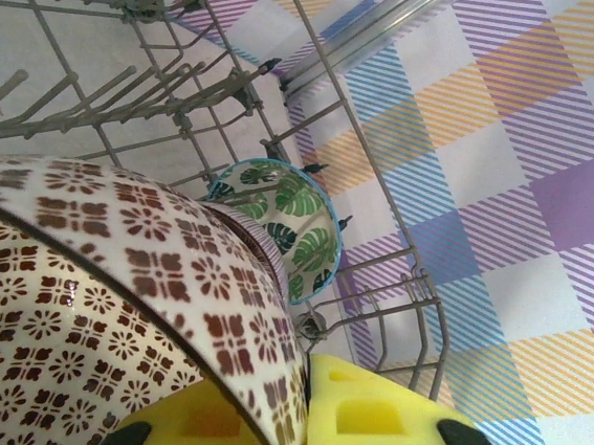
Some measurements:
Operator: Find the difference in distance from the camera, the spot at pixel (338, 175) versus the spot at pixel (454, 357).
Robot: 0.112 meters
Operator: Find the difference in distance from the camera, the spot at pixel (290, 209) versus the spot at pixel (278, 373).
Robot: 0.238 meters
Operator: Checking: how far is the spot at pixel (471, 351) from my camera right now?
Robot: 0.528 meters
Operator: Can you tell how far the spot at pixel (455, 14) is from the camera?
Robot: 0.559 meters
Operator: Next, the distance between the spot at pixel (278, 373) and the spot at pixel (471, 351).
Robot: 0.536 meters
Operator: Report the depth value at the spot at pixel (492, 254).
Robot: 0.519 meters
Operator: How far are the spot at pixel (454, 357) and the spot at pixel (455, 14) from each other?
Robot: 0.459 meters
